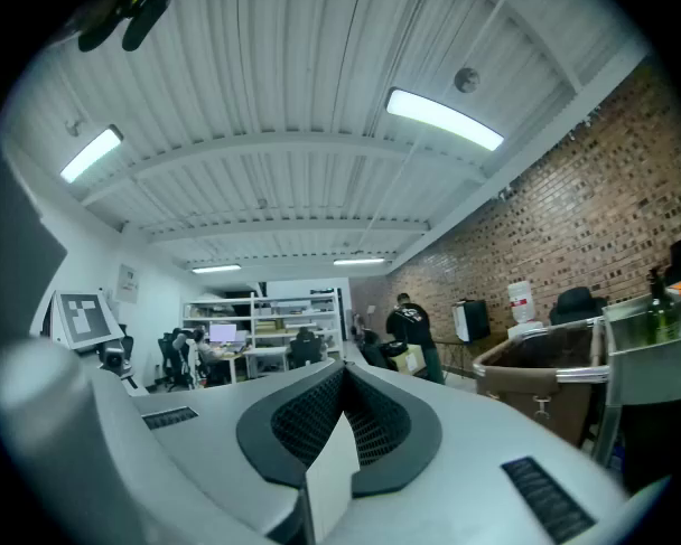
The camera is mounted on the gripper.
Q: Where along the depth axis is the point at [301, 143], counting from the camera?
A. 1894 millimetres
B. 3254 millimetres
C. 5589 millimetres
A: A.
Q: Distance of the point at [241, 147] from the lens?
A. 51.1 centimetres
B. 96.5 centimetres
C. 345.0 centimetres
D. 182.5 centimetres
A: D.
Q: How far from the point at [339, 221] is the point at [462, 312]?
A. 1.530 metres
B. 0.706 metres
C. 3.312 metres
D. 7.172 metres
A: C.
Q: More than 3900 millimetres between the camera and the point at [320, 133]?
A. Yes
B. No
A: B.
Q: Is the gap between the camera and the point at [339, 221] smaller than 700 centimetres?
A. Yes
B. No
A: A.
